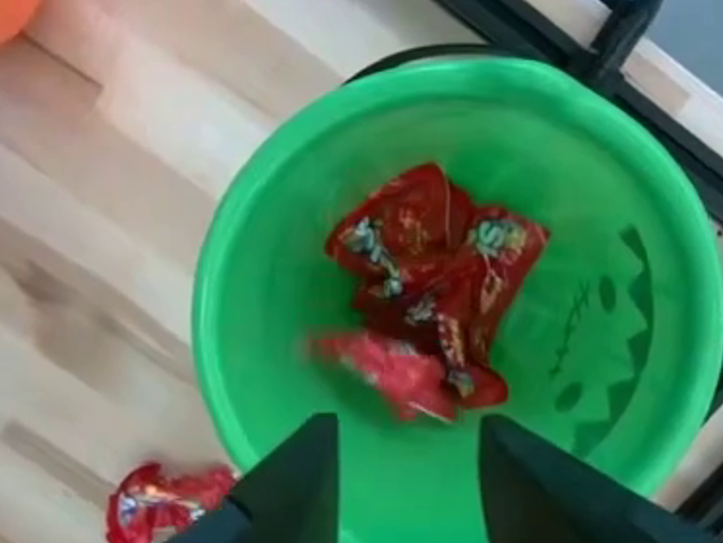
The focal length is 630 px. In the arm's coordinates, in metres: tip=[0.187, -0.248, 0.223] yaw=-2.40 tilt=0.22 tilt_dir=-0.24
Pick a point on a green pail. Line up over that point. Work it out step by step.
Green pail: at (586, 251)
Going straight down, the gripper lands at: (439, 310)
Gap right in the picture ≈ 0.061 m
Gap up in the picture ≈ 0.028 m
Picture right, in the arm's axes = (cos(yaw), sin(yaw)) = (cos(-2.40), sin(-2.40)) = (-0.737, -0.675)
Picture up, in the arm's axes = (-sin(yaw), cos(yaw)) = (0.675, -0.737)
Move = gap right × picture right + gap up × picture up = 0.061 × (-0.737, -0.675) + 0.028 × (0.675, -0.737) = (-0.026, -0.062) m
Goal = tip + move = (0.187, -0.248) + (-0.026, -0.062) = (0.161, -0.310) m
Length of the move = √((-0.026)² + (-0.062)²) = 0.067 m
Lined up before the move (within 0.02 m)? 0.067 ≥ 0.02, so no
